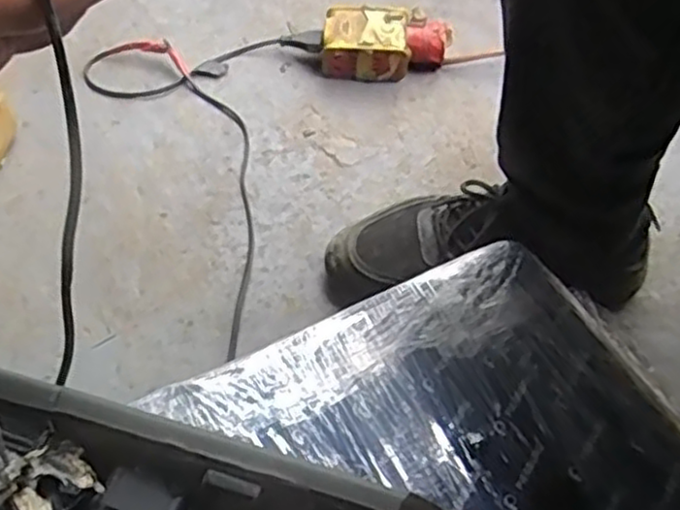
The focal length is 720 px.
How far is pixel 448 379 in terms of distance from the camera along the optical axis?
39.0 centimetres

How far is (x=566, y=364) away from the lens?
0.398 metres

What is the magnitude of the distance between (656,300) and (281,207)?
1.104ft

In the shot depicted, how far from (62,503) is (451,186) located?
482mm

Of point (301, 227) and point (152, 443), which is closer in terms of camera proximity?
point (152, 443)

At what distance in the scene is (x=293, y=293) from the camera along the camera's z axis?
0.611 metres

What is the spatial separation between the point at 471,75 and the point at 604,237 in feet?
1.016

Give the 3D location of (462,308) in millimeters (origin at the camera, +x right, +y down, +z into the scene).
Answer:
(69, 31, 412)

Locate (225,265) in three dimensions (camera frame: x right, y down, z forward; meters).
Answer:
(-0.100, 0.009, 0.624)

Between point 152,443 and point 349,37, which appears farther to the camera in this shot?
point 349,37

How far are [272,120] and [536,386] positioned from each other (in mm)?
424

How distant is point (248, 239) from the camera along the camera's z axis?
0.639 metres

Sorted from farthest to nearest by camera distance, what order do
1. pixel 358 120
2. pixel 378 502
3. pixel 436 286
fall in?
pixel 358 120, pixel 436 286, pixel 378 502

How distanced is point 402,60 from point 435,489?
0.483 meters

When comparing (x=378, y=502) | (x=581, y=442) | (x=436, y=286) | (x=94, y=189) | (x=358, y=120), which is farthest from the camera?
(x=358, y=120)

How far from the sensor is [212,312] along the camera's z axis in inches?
23.51

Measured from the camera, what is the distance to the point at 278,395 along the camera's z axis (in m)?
0.378

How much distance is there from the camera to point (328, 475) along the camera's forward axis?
28.2 cm

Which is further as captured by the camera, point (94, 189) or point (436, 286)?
point (94, 189)

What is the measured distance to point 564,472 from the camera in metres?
0.368

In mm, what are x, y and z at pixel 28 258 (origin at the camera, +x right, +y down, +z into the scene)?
(-266, 3, 607)

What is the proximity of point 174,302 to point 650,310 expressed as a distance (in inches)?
15.85

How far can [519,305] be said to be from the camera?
1.358 ft
